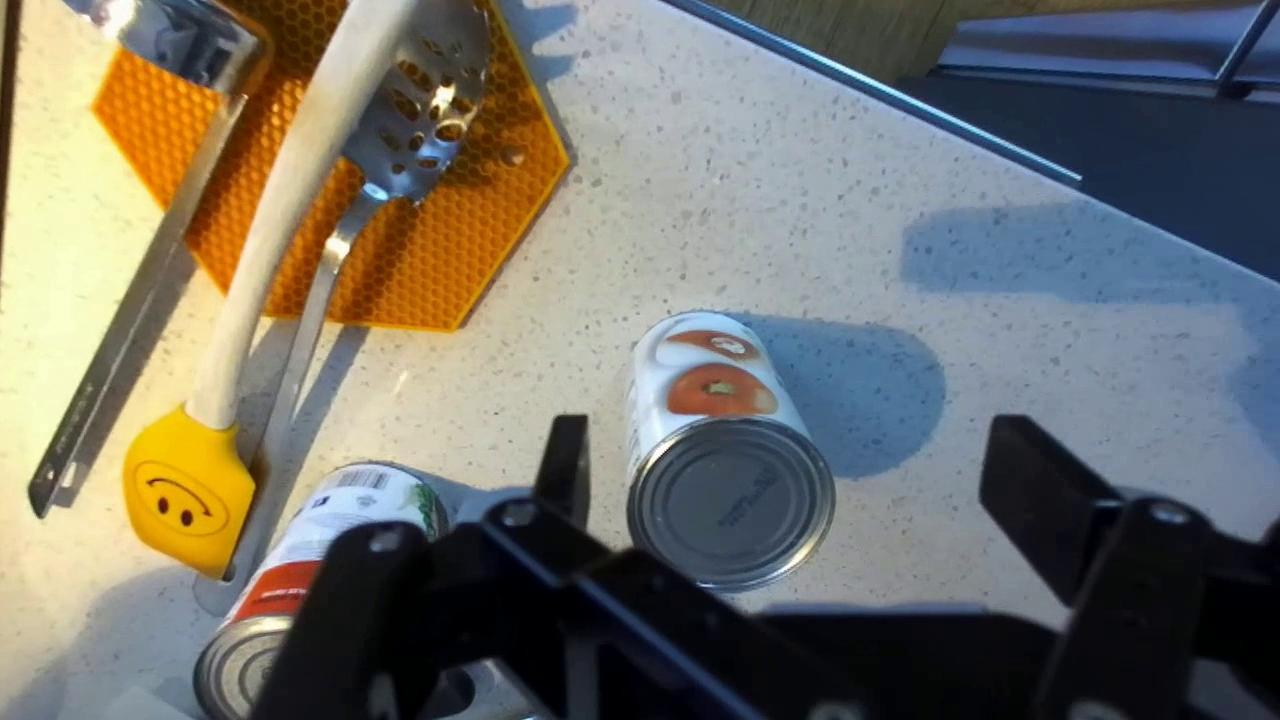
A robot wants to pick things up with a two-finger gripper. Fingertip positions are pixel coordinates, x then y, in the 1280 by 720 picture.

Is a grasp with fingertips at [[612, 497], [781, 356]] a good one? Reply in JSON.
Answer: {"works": true}

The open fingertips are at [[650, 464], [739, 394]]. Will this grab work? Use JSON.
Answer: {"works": false, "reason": "too_narrow"}

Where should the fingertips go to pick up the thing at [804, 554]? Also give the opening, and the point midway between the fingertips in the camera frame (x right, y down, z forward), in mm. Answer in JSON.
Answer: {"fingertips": [[608, 489], [830, 426]], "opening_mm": 90, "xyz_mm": [29, 37, 287]}

